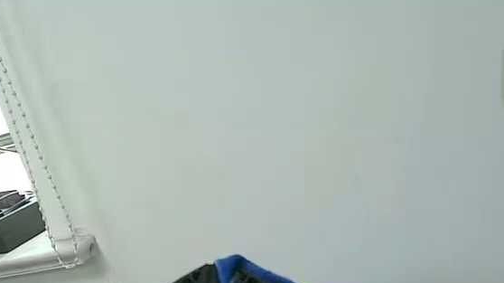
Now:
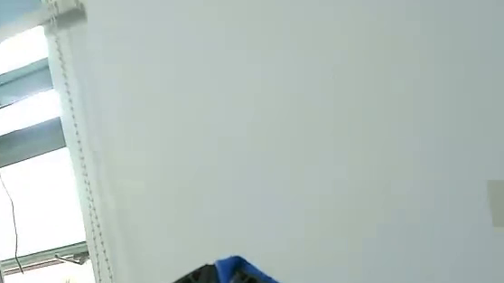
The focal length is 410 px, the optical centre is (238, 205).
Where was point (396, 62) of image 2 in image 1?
out of view
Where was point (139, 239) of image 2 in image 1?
[79, 130]
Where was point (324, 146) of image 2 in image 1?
out of view
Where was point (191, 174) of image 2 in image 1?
[138, 37]
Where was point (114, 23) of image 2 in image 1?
out of view
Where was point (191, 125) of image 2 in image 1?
out of view
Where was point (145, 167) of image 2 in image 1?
[74, 28]
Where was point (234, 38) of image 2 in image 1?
out of view
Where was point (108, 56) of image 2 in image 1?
out of view
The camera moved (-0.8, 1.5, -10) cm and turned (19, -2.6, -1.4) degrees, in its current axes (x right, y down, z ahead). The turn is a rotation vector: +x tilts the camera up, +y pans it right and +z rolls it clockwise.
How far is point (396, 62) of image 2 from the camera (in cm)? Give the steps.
Same point in image 1: out of view, so can't triangulate
Depth ≈ 41.4 cm
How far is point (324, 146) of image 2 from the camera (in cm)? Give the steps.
Same point in image 1: out of view, so can't triangulate
Depth ≈ 43.0 cm
